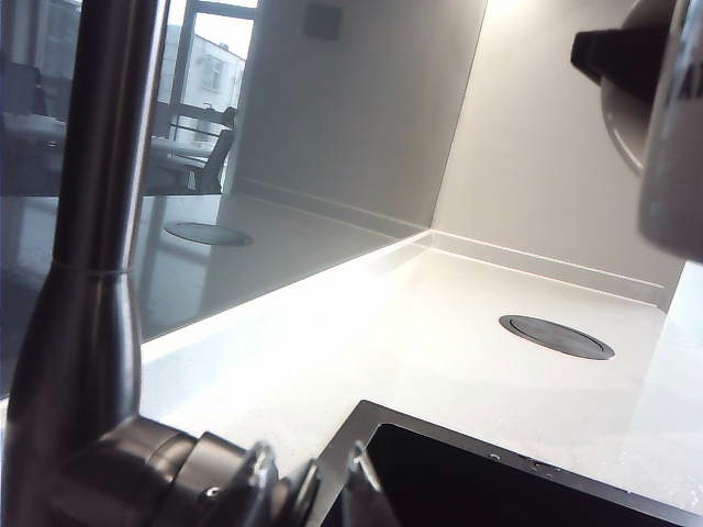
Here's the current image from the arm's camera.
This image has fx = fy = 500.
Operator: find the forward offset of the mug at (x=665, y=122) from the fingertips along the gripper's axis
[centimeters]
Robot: 4.7
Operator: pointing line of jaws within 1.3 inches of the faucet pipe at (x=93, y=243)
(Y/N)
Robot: N.
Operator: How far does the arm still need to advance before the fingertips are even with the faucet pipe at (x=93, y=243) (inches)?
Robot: 2.9
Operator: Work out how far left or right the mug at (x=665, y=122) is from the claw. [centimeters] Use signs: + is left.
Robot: -7.6
